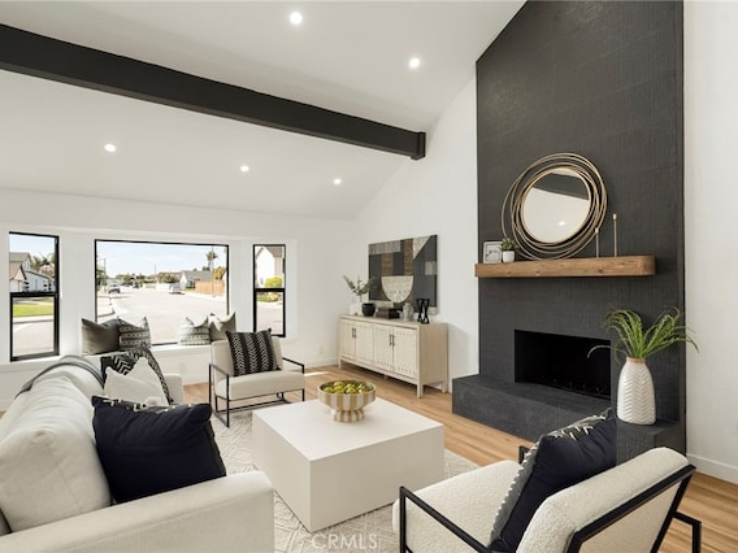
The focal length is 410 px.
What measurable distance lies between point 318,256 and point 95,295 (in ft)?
9.71

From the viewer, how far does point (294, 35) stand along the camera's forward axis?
3469 mm

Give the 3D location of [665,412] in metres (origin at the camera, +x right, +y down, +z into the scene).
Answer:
(2.07, 0.95, 2.97)

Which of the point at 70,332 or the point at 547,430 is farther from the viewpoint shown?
the point at 70,332

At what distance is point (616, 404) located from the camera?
3.16 meters

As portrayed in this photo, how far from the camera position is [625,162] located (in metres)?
3.17

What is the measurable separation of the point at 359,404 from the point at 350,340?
11.1 feet

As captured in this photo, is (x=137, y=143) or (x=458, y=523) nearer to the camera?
(x=458, y=523)

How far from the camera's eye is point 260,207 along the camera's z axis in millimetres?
5615

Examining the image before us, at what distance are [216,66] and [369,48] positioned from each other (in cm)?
137

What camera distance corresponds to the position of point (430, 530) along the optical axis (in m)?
1.54

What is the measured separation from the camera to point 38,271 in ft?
15.1

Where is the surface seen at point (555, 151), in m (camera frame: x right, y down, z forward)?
(1.63, -1.10, 3.69)

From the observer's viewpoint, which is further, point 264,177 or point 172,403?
point 264,177

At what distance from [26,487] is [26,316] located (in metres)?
4.42

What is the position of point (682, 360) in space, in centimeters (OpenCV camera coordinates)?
(218, 58, 296)

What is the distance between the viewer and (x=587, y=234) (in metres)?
3.41

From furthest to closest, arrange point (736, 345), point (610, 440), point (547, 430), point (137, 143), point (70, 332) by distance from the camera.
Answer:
point (70, 332) → point (137, 143) → point (547, 430) → point (736, 345) → point (610, 440)

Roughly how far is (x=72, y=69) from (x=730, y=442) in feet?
17.1

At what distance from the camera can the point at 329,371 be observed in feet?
19.5

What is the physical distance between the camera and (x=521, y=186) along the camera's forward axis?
393cm

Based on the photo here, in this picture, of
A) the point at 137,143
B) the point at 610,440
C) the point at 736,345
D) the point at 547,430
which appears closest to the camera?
the point at 610,440

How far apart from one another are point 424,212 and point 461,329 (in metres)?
1.54
